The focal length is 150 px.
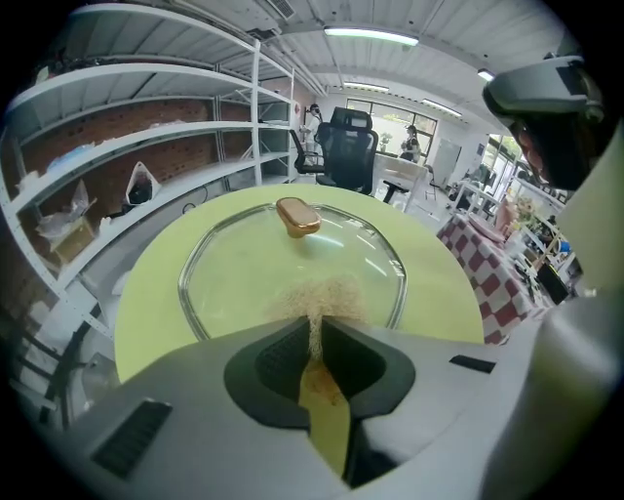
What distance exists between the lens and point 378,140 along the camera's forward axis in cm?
102.7

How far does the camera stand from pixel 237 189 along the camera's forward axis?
1938mm

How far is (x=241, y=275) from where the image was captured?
0.17m

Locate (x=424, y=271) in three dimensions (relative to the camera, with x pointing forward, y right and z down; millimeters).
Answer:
(200, 178, 42)

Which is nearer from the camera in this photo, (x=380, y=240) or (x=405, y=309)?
(x=405, y=309)

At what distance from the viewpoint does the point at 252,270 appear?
0.597 ft

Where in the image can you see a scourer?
[325,296]

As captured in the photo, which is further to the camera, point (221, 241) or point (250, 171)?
point (250, 171)

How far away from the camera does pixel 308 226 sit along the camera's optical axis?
14.2 cm

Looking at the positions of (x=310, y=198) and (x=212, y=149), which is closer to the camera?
(x=310, y=198)

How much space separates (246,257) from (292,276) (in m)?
0.07

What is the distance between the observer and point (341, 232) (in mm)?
258

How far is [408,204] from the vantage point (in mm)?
1688

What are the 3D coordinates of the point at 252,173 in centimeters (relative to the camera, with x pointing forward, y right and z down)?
(237.3, -108.1, -128.3)

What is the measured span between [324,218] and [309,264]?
12.7cm

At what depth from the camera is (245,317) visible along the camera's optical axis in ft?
0.45

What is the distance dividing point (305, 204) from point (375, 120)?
6153 millimetres

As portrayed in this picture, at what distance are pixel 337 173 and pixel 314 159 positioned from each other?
1.51 metres
